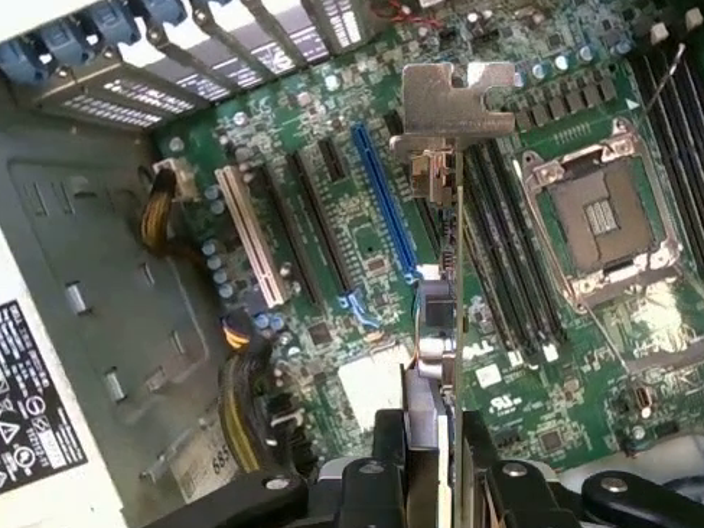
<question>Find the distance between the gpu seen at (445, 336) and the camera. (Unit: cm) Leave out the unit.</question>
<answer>14.5</answer>
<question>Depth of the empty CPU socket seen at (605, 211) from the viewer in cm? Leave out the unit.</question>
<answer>32.4</answer>
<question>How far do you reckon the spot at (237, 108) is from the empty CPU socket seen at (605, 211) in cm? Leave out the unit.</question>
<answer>22.5</answer>
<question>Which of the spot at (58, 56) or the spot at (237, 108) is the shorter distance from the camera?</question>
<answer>spot at (58, 56)</answer>
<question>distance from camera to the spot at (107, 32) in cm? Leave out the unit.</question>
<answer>21.9</answer>
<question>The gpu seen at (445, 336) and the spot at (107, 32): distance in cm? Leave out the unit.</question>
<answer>17.4</answer>
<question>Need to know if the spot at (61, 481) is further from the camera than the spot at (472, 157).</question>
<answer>No.</answer>
